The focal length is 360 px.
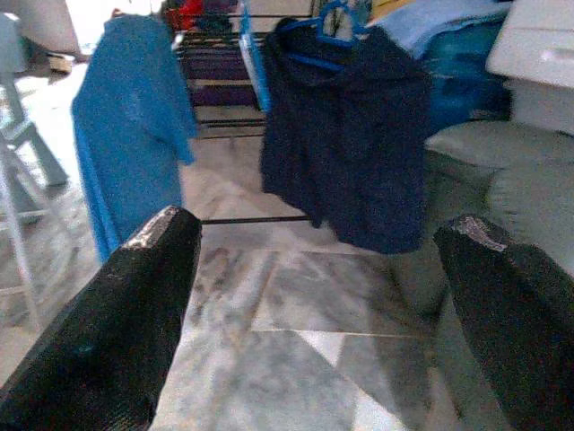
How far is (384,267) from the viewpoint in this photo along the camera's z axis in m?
1.085

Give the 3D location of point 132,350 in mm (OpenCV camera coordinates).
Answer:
(-27, 24, 61)

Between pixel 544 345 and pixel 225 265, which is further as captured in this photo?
pixel 225 265

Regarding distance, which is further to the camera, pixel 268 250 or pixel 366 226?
pixel 268 250

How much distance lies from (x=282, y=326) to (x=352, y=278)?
0.837 ft

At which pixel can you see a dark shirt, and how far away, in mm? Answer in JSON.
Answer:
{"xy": [345, 135], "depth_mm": 618}

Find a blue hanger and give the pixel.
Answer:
(335, 40)

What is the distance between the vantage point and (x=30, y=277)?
83.3 cm

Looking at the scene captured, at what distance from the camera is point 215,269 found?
3.508 feet

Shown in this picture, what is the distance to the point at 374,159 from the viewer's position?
1.994 feet

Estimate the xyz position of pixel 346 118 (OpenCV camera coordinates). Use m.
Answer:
(0.096, -0.156, 0.601)

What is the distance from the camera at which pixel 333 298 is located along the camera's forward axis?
39.25 inches

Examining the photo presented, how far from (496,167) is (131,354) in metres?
0.656

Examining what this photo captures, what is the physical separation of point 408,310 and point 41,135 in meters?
1.288

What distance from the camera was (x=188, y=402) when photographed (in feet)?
2.586

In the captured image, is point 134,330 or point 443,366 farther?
point 443,366

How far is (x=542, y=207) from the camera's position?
51.2 cm

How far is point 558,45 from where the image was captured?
0.609m

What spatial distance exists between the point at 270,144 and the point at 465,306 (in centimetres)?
68.8
